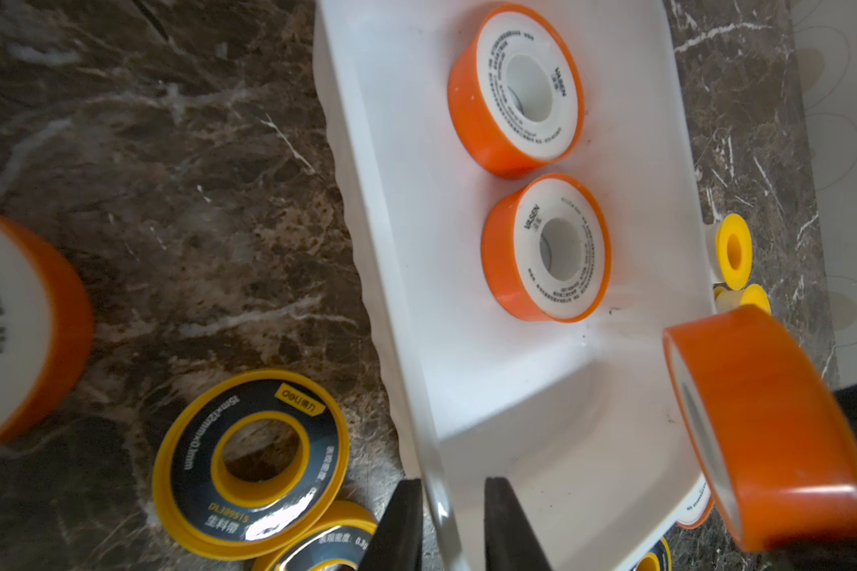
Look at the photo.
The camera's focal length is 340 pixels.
- What is the forward (approach-axis) distance from the jaw tips to the white plastic rounded-rectangular storage box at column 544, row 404?
- 8.4 cm
- Find the gripper displacement, left-right and up-down in the camera view, that aligns it with the orange spool at column 773, row 442.
- right by 8.3 cm, up by 1.9 cm
- Where does the white plastic rounded-rectangular storage box sit laterally compared with the fingertips?
- right by 5.2 cm
